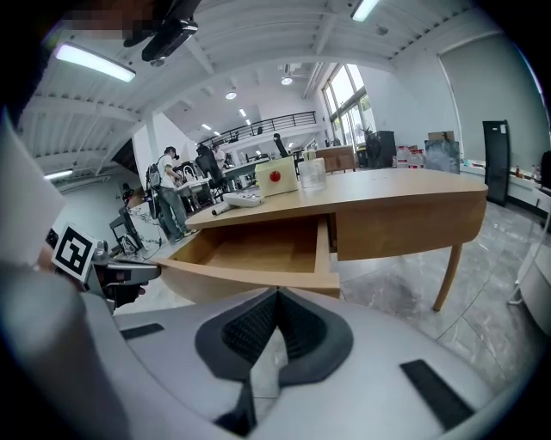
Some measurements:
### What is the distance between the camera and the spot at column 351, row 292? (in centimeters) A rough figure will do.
49 centimeters

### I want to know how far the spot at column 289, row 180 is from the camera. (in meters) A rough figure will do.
0.36 meters

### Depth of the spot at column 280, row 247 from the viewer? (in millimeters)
302 millimeters

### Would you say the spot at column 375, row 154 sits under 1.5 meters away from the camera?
no

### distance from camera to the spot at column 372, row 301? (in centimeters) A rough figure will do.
42 centimeters

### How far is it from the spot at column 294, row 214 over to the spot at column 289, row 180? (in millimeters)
188 millimeters

